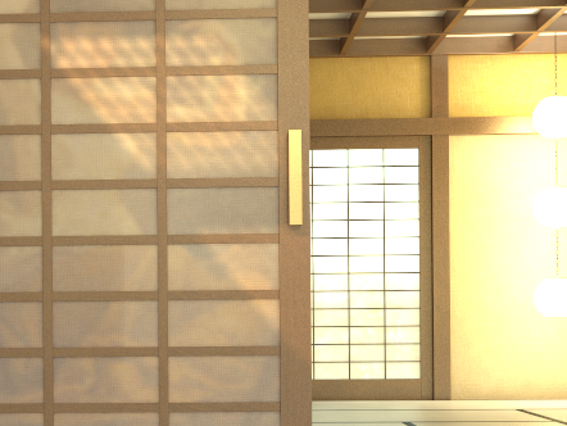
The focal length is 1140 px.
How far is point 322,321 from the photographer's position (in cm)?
969

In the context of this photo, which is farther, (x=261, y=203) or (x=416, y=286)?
(x=416, y=286)

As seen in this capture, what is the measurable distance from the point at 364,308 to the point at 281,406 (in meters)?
6.14

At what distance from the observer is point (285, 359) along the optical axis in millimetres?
3636

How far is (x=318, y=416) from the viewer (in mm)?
7994

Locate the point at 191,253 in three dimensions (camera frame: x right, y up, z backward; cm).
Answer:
(-29, -13, -366)

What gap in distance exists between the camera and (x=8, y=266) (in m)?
3.62

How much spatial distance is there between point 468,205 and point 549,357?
144 centimetres

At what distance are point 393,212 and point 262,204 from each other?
6208 mm

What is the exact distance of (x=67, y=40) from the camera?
3696mm

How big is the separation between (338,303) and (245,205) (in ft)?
20.1

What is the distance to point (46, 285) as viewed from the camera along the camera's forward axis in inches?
142

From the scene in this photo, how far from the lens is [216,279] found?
3656 millimetres

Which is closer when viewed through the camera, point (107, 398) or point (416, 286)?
point (107, 398)

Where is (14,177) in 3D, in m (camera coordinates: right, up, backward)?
(-0.87, 0.12, -3.64)

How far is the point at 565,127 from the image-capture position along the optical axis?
30.4ft

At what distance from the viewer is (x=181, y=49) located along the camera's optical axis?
3717mm

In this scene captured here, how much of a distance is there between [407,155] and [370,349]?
166 cm

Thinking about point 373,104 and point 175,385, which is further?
point 373,104

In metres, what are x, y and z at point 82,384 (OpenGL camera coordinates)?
(-0.64, -0.55, -3.59)

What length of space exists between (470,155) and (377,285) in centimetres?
133
